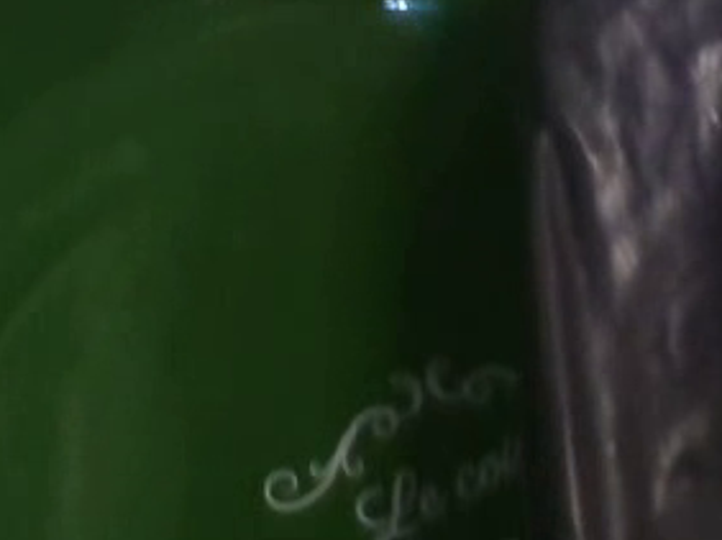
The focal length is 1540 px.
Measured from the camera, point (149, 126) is 222 mm away.
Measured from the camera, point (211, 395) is 216 mm away.
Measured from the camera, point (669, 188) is 191 mm away.
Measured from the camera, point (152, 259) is 219 mm away.
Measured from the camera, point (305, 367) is 218 mm away.
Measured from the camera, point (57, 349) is 215 mm away.
